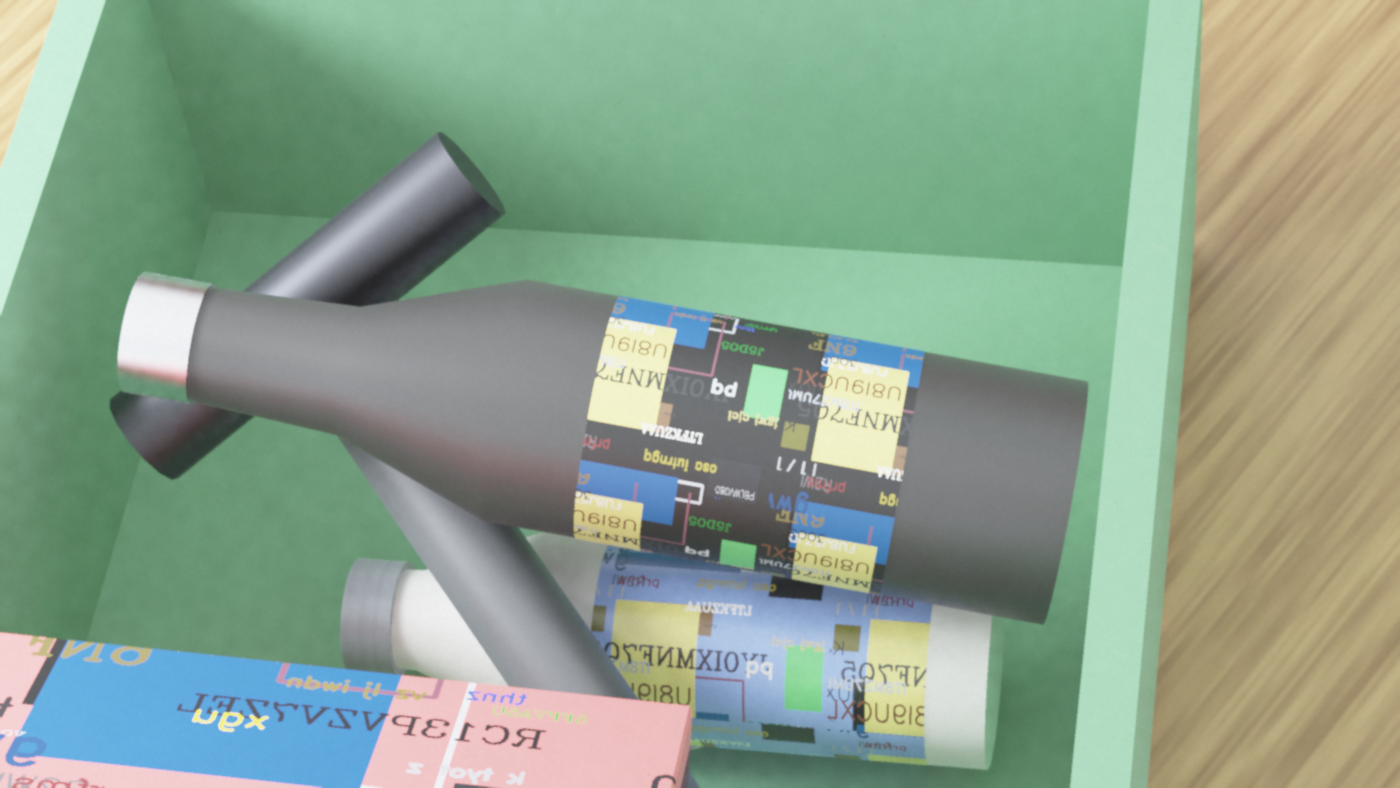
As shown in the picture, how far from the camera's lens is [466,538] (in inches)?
34.32

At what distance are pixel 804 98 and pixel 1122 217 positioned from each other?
0.10 metres

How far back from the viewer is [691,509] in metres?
0.84

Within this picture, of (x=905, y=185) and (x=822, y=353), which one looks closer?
(x=822, y=353)

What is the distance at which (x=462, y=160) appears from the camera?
89.9 cm

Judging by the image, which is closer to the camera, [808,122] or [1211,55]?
[808,122]

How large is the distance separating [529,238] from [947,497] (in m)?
0.24

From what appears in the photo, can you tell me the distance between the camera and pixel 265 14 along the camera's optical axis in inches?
38.30

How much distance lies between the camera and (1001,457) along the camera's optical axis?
82.9cm

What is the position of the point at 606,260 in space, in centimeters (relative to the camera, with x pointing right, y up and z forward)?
(-2.7, 3.9, 102.4)

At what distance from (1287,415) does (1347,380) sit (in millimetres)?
21

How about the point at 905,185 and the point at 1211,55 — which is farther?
the point at 1211,55

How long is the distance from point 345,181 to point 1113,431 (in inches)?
11.43

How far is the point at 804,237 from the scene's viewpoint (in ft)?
3.33

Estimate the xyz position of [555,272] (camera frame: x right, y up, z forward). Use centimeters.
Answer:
(-4.2, 3.5, 102.3)

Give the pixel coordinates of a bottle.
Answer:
(726,652)

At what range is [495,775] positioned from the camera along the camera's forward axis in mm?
789

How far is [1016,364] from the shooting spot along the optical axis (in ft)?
3.24
